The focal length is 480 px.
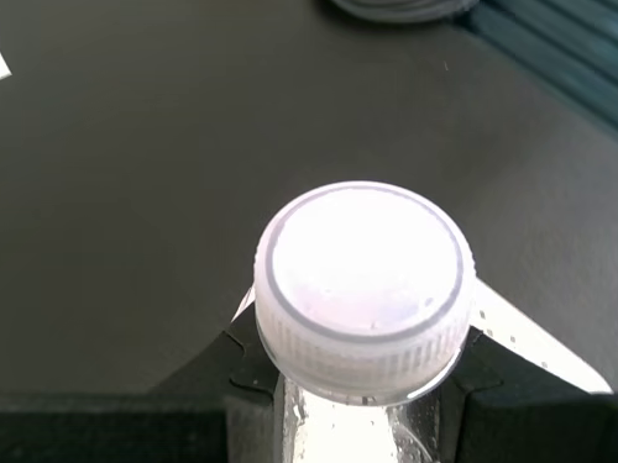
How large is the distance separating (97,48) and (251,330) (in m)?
0.421

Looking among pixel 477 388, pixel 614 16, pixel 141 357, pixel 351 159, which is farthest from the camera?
pixel 614 16

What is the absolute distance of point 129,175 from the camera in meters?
0.343

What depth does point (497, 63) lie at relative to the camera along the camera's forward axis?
40.1 cm

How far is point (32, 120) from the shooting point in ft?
1.213

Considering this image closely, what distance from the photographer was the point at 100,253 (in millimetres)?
311

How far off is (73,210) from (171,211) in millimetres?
69

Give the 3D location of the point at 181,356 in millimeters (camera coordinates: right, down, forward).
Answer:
(-74, 72, 279)

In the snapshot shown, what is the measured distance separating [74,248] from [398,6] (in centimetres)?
32.9

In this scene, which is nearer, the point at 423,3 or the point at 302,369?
the point at 302,369

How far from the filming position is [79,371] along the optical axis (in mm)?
273

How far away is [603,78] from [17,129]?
473mm

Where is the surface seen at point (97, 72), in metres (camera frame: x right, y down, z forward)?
(-0.181, -0.136, 0.397)

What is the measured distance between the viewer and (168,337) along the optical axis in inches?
11.17

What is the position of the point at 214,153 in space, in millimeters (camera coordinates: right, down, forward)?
(-70, -58, 353)

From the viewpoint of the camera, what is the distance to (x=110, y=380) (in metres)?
0.271

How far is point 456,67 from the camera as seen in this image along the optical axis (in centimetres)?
39.8

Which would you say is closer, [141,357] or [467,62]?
[141,357]

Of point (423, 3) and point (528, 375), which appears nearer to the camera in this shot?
point (528, 375)

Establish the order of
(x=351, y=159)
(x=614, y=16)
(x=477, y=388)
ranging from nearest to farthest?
1. (x=477, y=388)
2. (x=351, y=159)
3. (x=614, y=16)

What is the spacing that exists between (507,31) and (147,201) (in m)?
0.342

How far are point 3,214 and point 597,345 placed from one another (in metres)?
0.388

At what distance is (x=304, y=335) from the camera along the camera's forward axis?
6.3 cm
